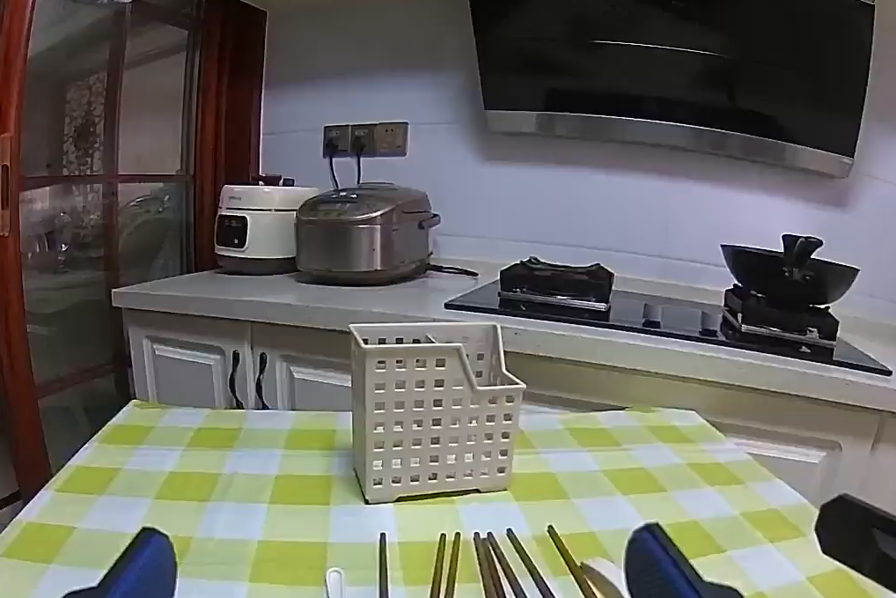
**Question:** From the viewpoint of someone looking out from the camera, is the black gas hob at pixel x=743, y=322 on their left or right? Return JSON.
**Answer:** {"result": "right"}

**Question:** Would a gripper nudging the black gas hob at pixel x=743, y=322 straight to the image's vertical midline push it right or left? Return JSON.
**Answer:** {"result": "left"}

